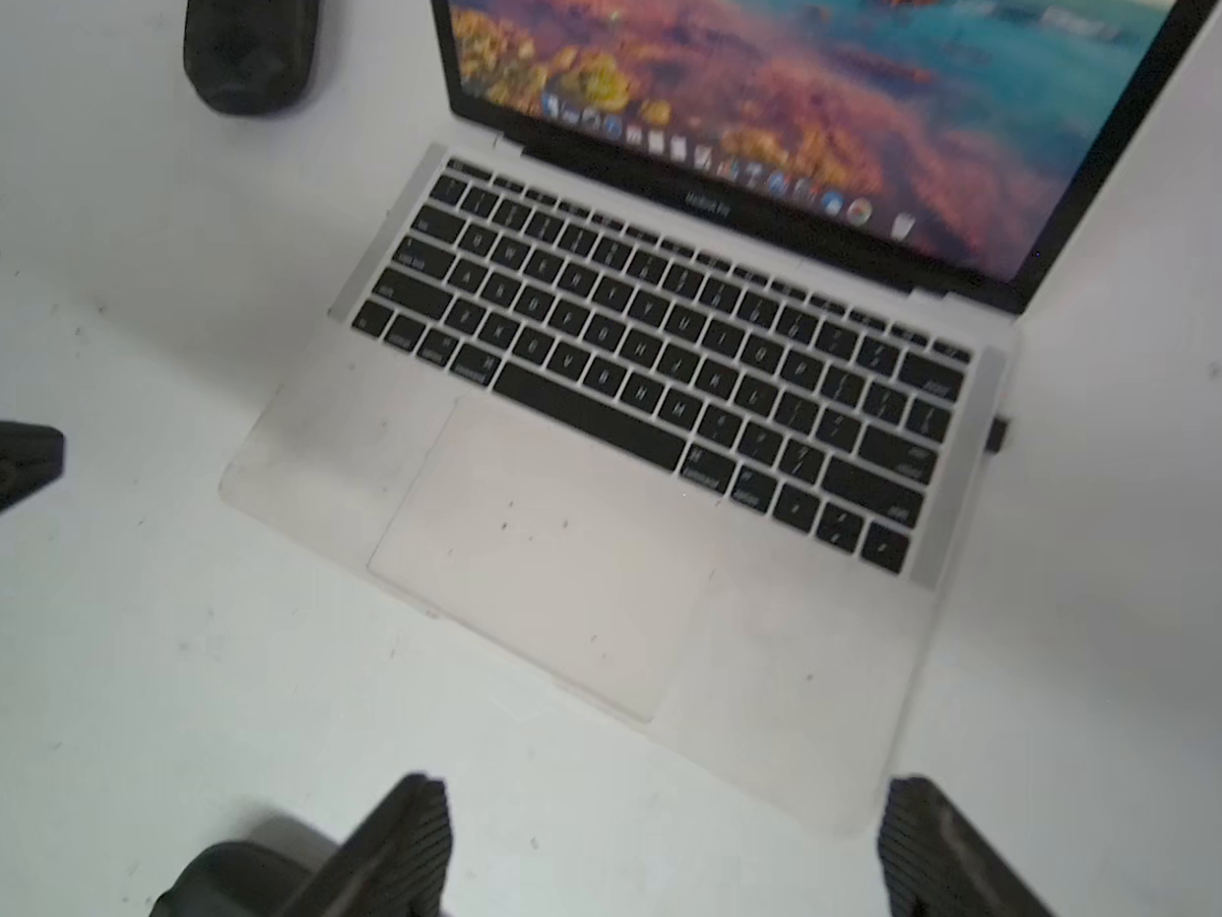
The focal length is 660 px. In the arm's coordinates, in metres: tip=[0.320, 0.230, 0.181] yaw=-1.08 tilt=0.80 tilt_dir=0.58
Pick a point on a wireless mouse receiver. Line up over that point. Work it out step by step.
Wireless mouse receiver: at (998, 434)
Spot straight below the gripper: (693, 731)
Offset right in the image ~ 0.132 m
Offset up in the image ~ 0.111 m
Image right, in the arm's axes = (cos(yaw), sin(yaw)) = (cos(-1.08), sin(-1.08)) = (0.471, -0.882)
Image up, in the arm's axes = (-sin(yaw), cos(yaw)) = (0.882, 0.471)
Move = offset right * image right + offset up * image up = 0.132 * (0.471, -0.882) + 0.111 * (0.882, 0.471) = (0.160, -0.064) m
Target = tip + move = (0.320, 0.230) + (0.160, -0.064) = (0.480, 0.166) m
Length of the move = sqrt(0.160**2 + (-0.064)**2) = 0.172 m
Lined up already (within 0.02 m)? 0.172 >= 0.02, so no
